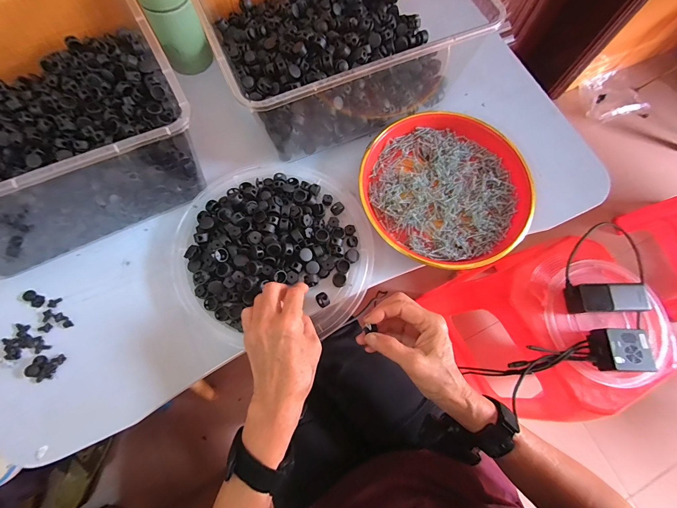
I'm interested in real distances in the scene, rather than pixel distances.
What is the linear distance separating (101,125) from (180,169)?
0.453 ft

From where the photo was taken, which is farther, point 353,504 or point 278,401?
point 353,504

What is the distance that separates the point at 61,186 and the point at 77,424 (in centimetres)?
26.8

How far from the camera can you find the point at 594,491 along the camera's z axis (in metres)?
0.30

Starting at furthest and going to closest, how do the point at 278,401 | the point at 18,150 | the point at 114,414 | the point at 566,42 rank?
the point at 566,42, the point at 18,150, the point at 114,414, the point at 278,401

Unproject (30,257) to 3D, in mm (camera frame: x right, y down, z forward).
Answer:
(-344, 4, 353)

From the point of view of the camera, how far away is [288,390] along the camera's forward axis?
293mm

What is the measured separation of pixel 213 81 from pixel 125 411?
45.6cm

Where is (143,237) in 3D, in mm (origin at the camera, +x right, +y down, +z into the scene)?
(-243, -21, 394)

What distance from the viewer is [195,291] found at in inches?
14.26

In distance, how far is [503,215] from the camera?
16.27 inches

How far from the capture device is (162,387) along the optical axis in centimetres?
34.5

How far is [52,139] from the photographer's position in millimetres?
376

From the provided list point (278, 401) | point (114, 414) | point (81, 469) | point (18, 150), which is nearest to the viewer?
point (278, 401)

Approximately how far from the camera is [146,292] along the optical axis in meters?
0.37

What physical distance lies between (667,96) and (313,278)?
6.660ft

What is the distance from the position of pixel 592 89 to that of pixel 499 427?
1650 mm

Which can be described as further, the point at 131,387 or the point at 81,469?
the point at 81,469

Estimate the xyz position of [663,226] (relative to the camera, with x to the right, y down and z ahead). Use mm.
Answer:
(1103, -93, 1071)

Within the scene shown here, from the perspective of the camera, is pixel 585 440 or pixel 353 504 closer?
pixel 353 504

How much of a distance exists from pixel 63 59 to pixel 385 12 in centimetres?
43.9

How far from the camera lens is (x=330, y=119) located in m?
0.40

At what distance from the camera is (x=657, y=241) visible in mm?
1108
